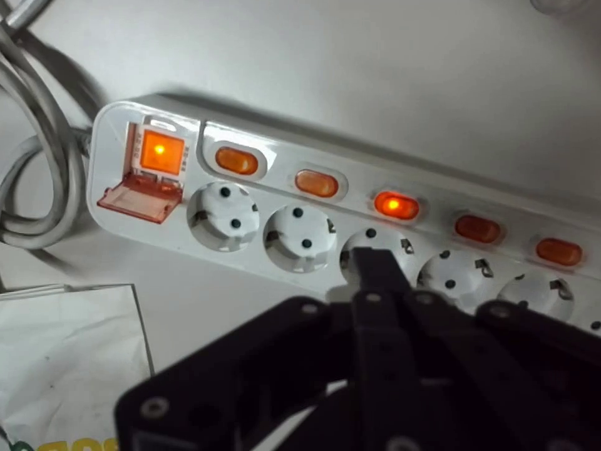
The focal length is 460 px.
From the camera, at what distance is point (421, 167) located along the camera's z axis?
0.26 meters

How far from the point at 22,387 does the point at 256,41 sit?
0.981ft

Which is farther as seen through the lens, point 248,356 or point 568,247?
point 568,247

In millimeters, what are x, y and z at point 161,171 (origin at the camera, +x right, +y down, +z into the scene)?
(-73, -28, 241)

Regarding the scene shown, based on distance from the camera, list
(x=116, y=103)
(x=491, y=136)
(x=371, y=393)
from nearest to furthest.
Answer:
(x=371, y=393)
(x=116, y=103)
(x=491, y=136)

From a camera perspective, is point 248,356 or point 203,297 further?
point 203,297

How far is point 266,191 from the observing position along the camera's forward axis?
0.23 m

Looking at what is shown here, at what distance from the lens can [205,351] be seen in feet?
0.33

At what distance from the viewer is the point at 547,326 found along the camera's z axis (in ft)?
0.38

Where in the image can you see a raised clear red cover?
(144, 197)

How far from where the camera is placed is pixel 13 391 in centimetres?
33.9

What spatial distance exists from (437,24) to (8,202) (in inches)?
11.01

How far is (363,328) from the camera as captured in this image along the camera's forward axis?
0.11 m

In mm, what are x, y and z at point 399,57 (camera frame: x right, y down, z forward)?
(52, -88, 242)

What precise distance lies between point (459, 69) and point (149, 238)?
0.612 feet

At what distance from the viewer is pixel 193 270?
0.977ft

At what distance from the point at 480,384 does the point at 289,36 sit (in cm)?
20.7

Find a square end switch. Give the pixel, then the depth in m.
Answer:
(162, 152), 0.236 m

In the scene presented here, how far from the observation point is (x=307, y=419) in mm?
87
